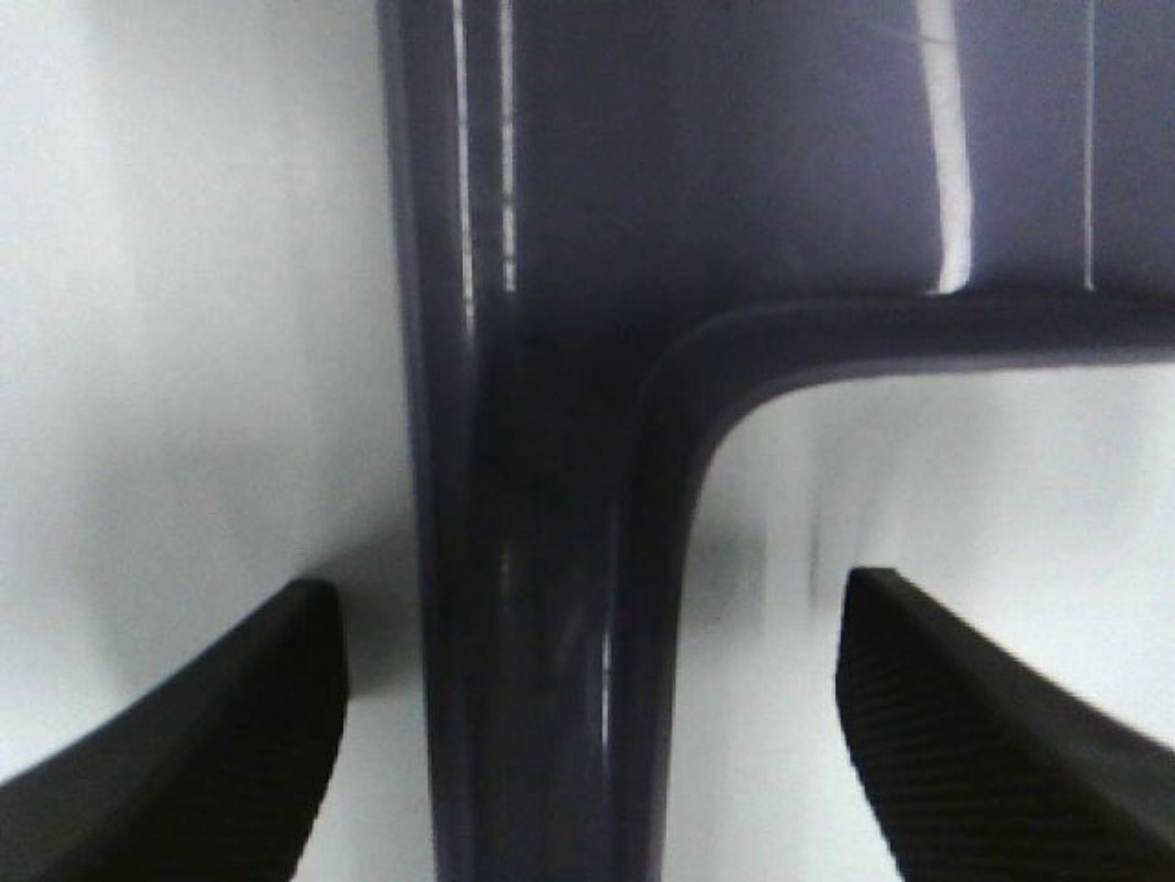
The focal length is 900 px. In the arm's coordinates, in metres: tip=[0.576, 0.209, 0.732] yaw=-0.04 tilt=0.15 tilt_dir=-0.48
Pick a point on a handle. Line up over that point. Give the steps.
Handle: at (531, 623)
Where the gripper would land: (578, 616)
Error right in the image ≈ -0.007 m
Error up in the image ≈ 0.000 m
Image right, in the arm's axes = (cos(yaw), sin(yaw)) = (cos(-0.04), sin(-0.04)) = (0.999, -0.040)
Image up, in the arm's axes = (-sin(yaw), cos(yaw)) = (0.040, 0.999)
Move = error right × image right + error up × image up = -0.007 × (0.999, -0.040) + 0.000 × (0.040, 0.999) = (-0.007, 0.000) m
Goal = tip + move = (0.576, 0.209) + (-0.007, 0.000) = (0.569, 0.209) m
Distance to move = √((-0.007)² + 0.000²) = 0.007 m
Already lined up (within 0.02 m)? 0.007 < 0.02, so yes
